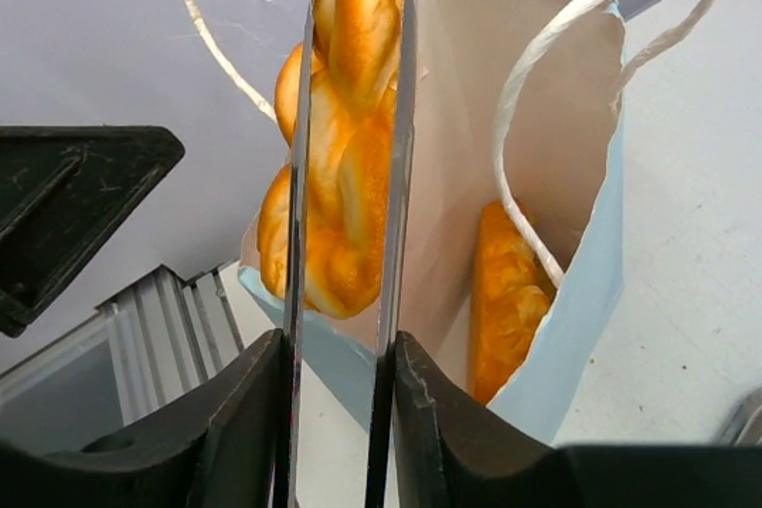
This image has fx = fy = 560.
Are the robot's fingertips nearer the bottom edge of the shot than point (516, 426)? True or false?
false
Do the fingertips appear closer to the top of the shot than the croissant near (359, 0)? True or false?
false
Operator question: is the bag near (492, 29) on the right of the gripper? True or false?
true
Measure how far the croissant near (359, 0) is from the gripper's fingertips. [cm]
9.0 cm
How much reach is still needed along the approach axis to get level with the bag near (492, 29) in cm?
21.5 cm
